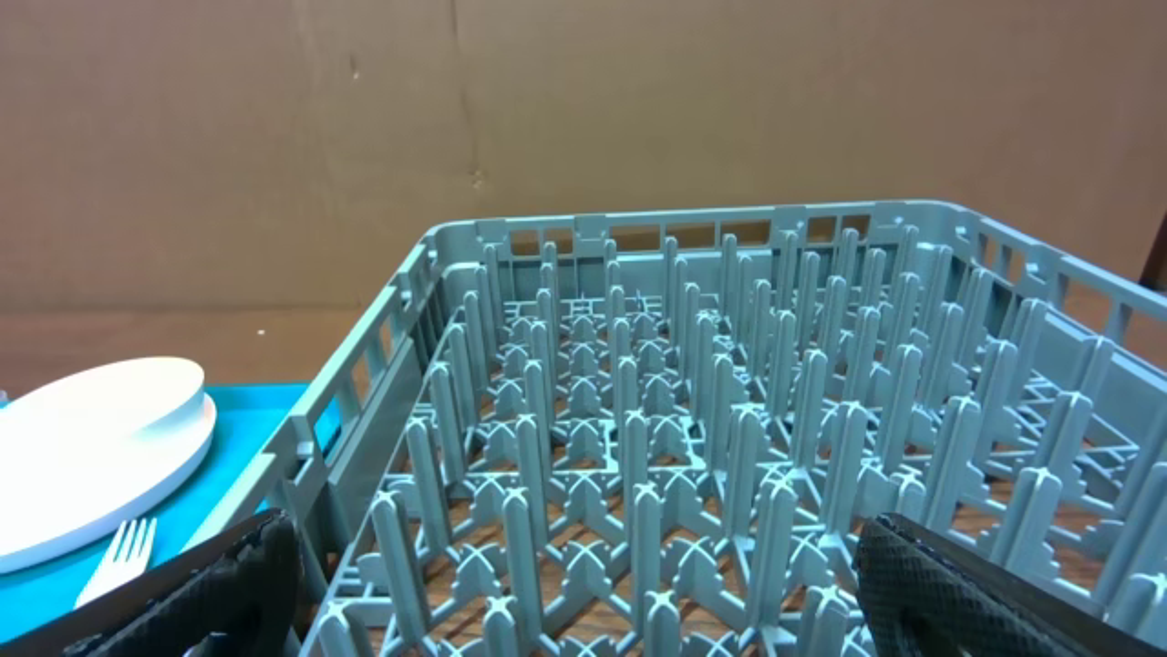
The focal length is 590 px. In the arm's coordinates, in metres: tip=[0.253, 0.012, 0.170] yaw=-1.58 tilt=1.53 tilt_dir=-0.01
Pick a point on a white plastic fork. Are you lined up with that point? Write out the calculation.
White plastic fork: pixel (123, 564)
Where the gripper would land if lowered vertically: below the picture
Offset right in the picture: about -0.257 m
Offset up in the picture: about 0.155 m
Picture right, in the arm's axes = (cos(yaw), sin(yaw)) = (cos(-1.58), sin(-1.58)) = (-0.009, -1.000)
Picture up, in the arm's axes = (-sin(yaw), cos(yaw)) = (1.000, -0.009)
Move = offset right * picture right + offset up * picture up = -0.257 * (-0.009, -1.000) + 0.155 * (1.000, -0.009) = (0.157, 0.256) m
New position = tip + move = (0.253, 0.012) + (0.157, 0.256) = (0.410, 0.268) m
Length of the move = sqrt(0.157^2 + 0.256^2) = 0.300 m
Lined up (within 0.02 m)? 0.300 >= 0.02, so no
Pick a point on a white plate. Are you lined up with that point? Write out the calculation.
White plate: pixel (106, 431)
Where the gripper would land if lowered vertically: below the picture
Offset right in the picture: about -0.307 m
Offset up in the picture: about 0.229 m
Picture right, in the arm's axes = (cos(yaw), sin(yaw)) = (cos(-1.58), sin(-1.58)) = (-0.009, -1.000)
Picture up, in the arm's axes = (-sin(yaw), cos(yaw)) = (1.000, -0.009)
Move = offset right * picture right + offset up * picture up = -0.307 * (-0.009, -1.000) + 0.229 * (1.000, -0.009) = (0.232, 0.305) m
New position = tip + move = (0.253, 0.012) + (0.232, 0.305) = (0.485, 0.317) m
Length of the move = sqrt(0.232^2 + 0.305^2) = 0.383 m
Lined up (within 0.02 m)? 0.383 >= 0.02, so no
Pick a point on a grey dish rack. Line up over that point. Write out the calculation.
Grey dish rack: pixel (679, 385)
Where the gripper would land if lowered vertically: below the picture
Offset right in the picture: about 0.065 m
Offset up in the picture: about 0.305 m
Picture right, in the arm's axes = (cos(yaw), sin(yaw)) = (cos(-1.58), sin(-1.58)) = (-0.009, -1.000)
Picture up, in the arm's axes = (-sin(yaw), cos(yaw)) = (1.000, -0.009)
Move = offset right * picture right + offset up * picture up = 0.065 * (-0.009, -1.000) + 0.305 * (1.000, -0.009) = (0.304, -0.068) m
New position = tip + move = (0.253, 0.012) + (0.304, -0.068) = (0.557, -0.056) m
Length of the move = sqrt(0.304^2 + (-0.068)^2) = 0.312 m
Lined up before moving (within 0.02 m)? 0.312 >= 0.02, so no
